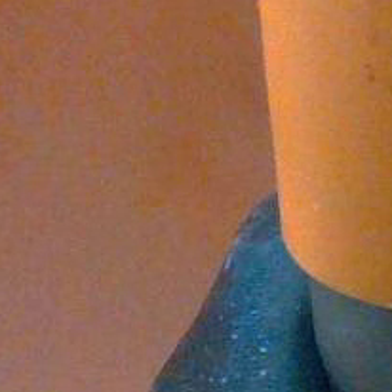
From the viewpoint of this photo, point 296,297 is 7.0 centimetres away.
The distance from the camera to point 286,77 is 5.6 centimetres.
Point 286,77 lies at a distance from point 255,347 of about 2.3 centimetres.
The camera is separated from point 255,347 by 6.5 centimetres.
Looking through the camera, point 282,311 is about 6.8 centimetres away.
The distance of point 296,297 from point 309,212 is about 1.4 centimetres.
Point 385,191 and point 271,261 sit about 2.2 centimetres from each other.
